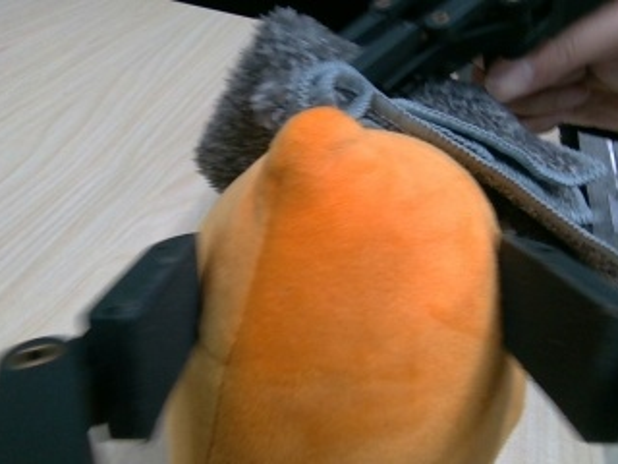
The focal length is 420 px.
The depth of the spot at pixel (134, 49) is 39cm.
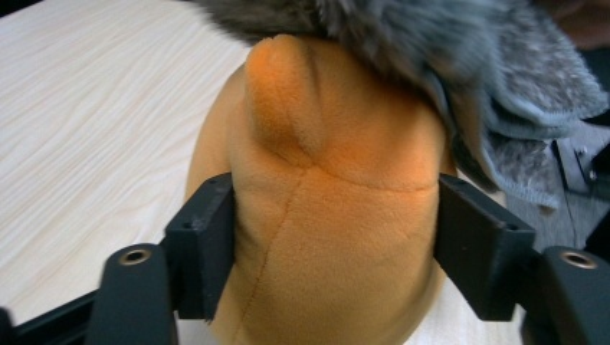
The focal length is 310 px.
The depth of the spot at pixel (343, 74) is 8cm.
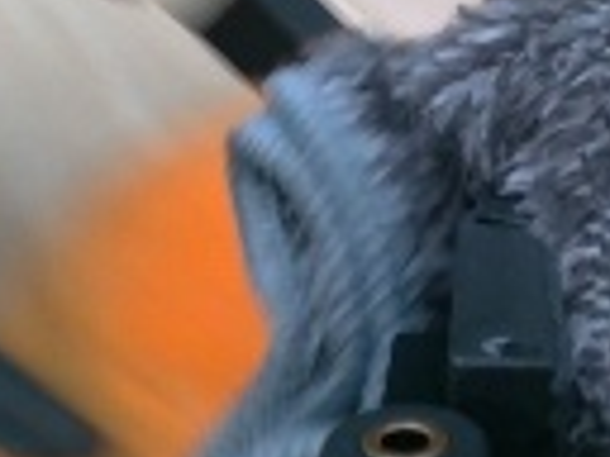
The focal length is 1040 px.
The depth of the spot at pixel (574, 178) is 9cm.
